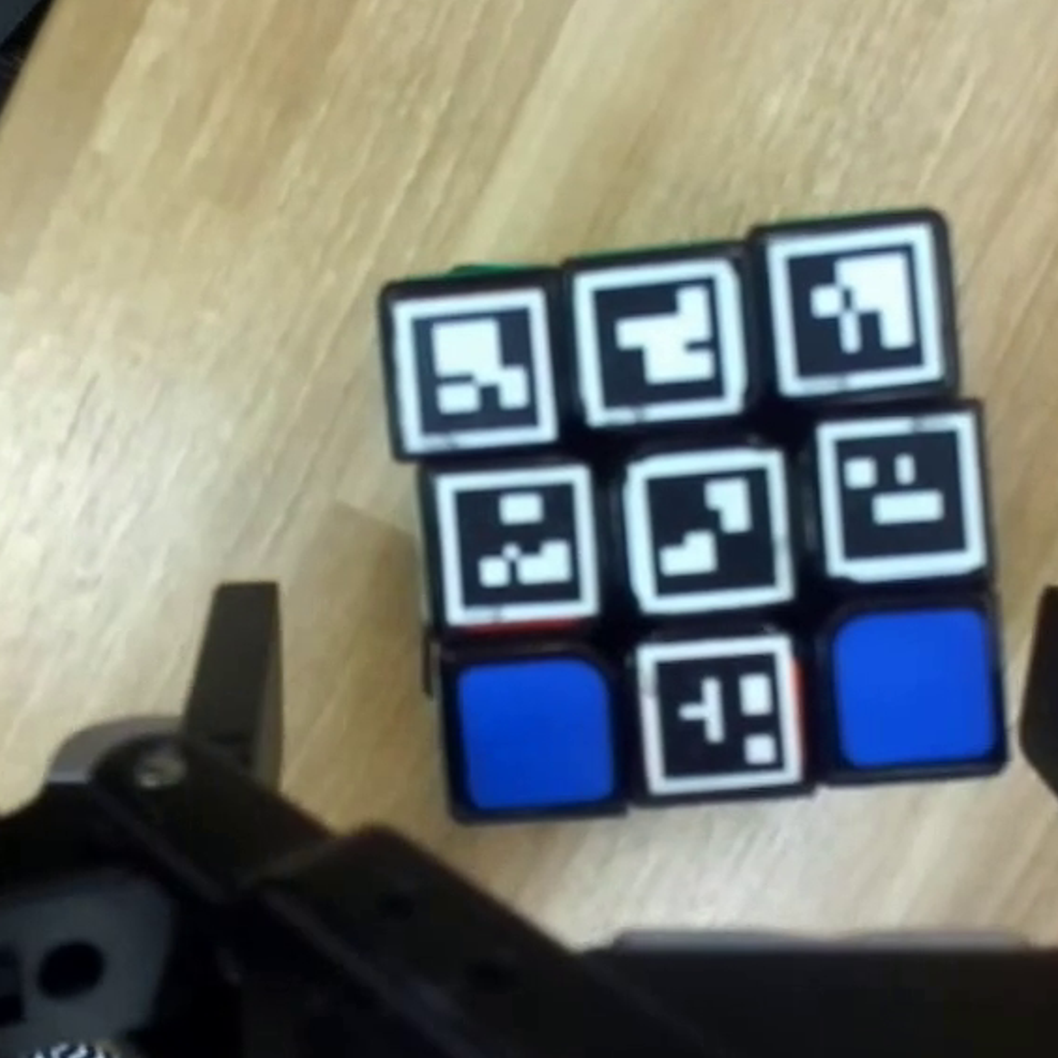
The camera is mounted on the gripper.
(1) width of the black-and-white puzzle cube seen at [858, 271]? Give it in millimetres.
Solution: About 17mm, judging by the image.
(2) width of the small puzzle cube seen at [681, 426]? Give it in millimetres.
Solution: About 54mm, judging by the image.
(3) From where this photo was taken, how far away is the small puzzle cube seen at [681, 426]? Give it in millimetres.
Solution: It's 134mm away.
